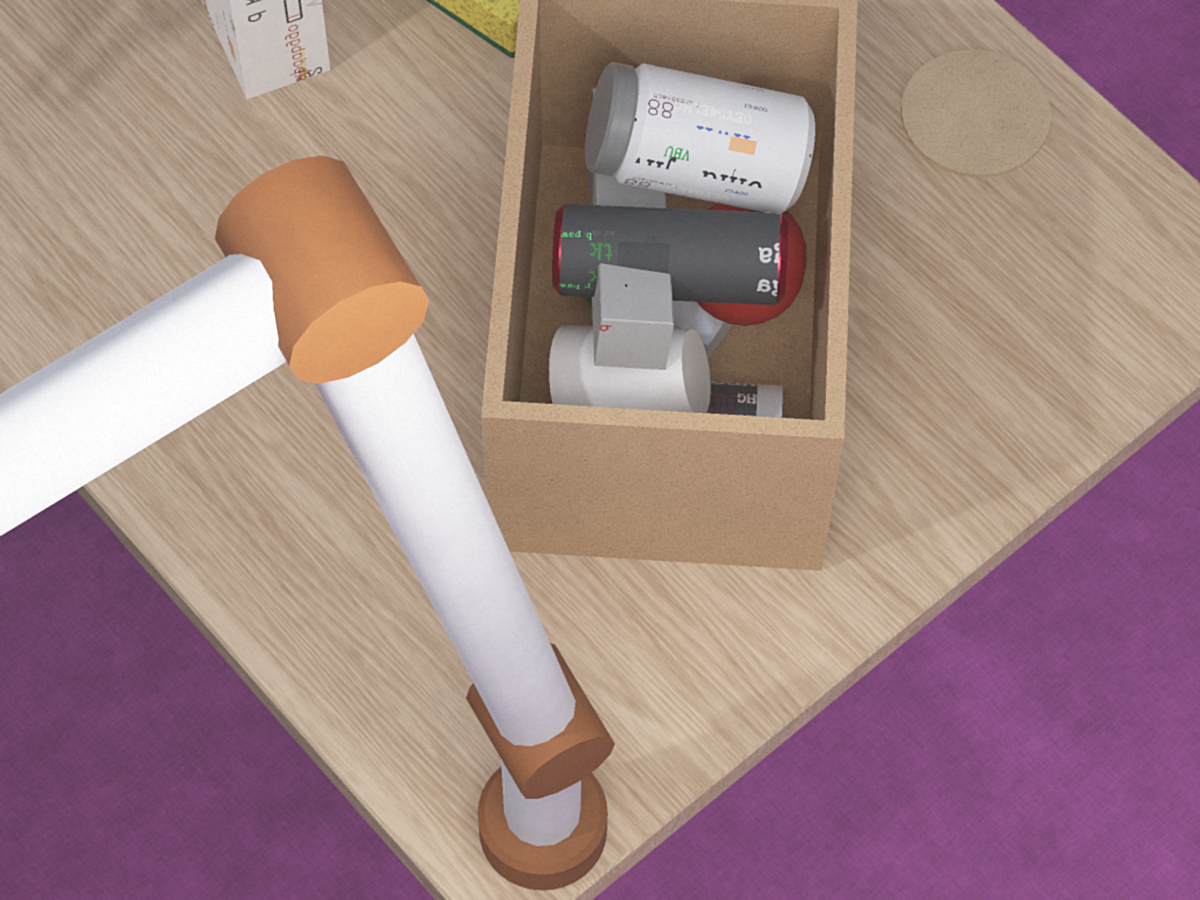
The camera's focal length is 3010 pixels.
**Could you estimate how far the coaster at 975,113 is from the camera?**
195 cm

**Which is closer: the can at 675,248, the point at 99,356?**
the point at 99,356

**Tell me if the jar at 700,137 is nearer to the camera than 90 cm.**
no

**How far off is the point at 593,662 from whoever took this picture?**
177 cm

